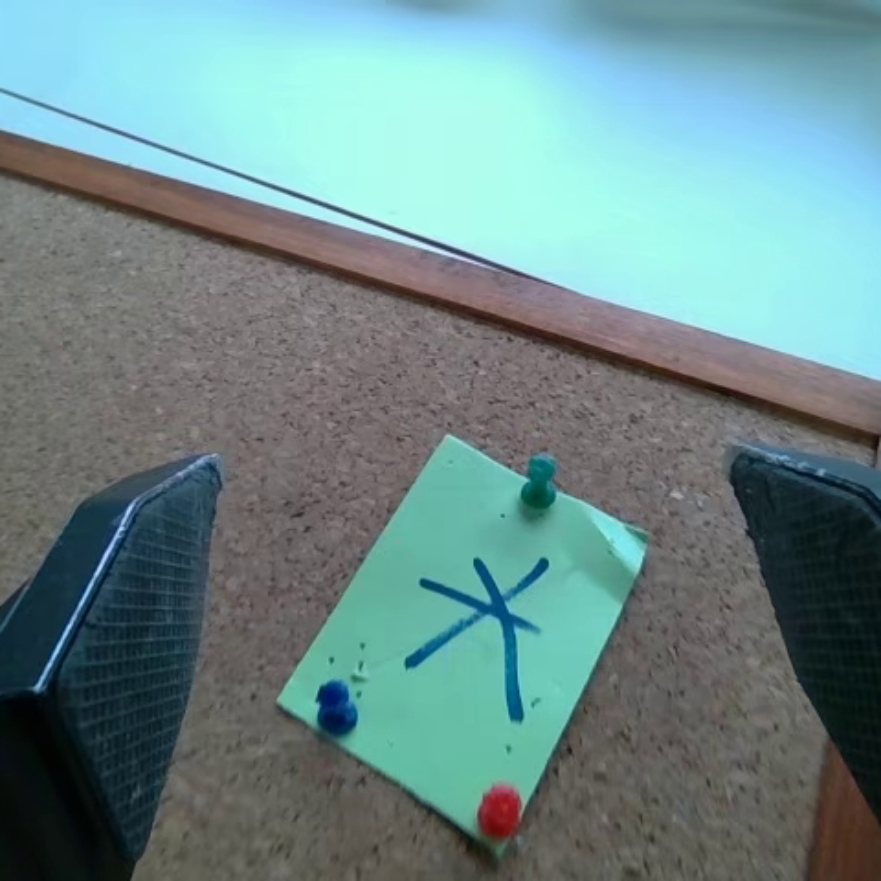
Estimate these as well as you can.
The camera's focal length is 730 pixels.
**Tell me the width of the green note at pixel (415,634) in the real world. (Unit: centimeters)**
Best guess: 5.2 centimeters.

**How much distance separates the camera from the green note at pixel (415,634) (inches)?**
Its depth is about 6.0 inches.

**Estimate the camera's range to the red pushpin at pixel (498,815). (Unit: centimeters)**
The depth is 12.7 centimeters.

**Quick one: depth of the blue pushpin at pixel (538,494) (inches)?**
Roughly 6.4 inches from the viewpoint.

